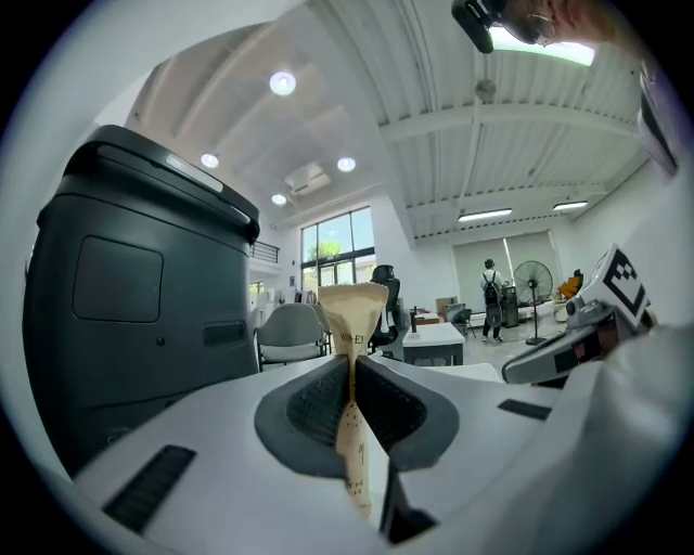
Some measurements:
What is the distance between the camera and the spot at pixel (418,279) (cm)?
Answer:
464 cm
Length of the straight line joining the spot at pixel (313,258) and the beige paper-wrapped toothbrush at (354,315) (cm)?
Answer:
636 cm
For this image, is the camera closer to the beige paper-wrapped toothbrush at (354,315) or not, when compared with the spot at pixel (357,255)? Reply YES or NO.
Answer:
YES
